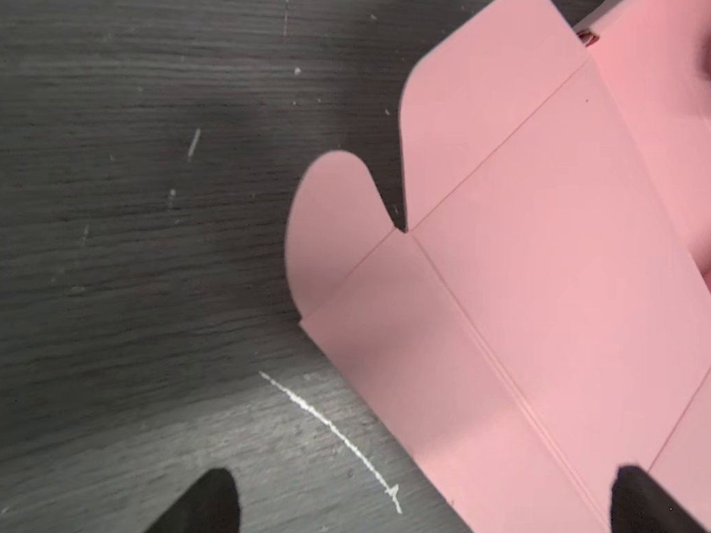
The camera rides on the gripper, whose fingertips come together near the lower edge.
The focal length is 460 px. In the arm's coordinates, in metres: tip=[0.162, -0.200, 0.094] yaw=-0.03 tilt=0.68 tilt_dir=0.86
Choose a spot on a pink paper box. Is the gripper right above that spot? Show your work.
Pink paper box: pixel (625, 211)
Where the gripper would land: (312, 392)
Error right in the image ≈ 0.100 m
Error up in the image ≈ 0.061 m
Image right, in the arm's axes = (cos(yaw), sin(yaw)) = (cos(-0.03), sin(-0.03)) = (1.000, -0.030)
Image up, in the arm's axes = (-sin(yaw), cos(yaw)) = (0.030, 1.000)
Move = error right × image right + error up × image up = 0.100 × (1.000, -0.030) + 0.061 × (0.030, 1.000) = (0.102, 0.058) m
New position = tip + move = (0.162, -0.200) + (0.102, 0.058) = (0.264, -0.142) m
Distance to move = √(0.102² + 0.058²) = 0.117 m
Lined up (within 0.02 m)? 0.117 ≥ 0.02, so no
